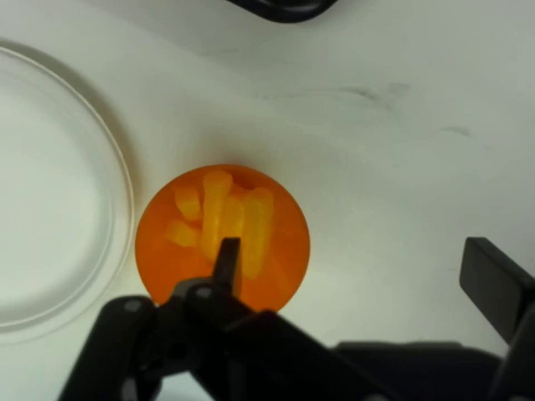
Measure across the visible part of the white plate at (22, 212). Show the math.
Real size ≈ 17.1 cm
Edges: (22, 55), (22, 341)
Size in the image = 341 - 55 = 286 px
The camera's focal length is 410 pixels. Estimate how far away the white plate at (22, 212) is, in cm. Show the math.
Depth = focal length × real size / size in the image = 410 × 17.1 / 286 = 24.5 cm
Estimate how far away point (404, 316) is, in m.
0.29
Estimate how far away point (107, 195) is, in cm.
24.9
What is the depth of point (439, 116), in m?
0.26
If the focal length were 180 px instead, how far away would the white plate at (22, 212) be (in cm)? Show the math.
Depth = focal length × real size / size in the image = 180 × 17.1 / 286 = 10.8 cm
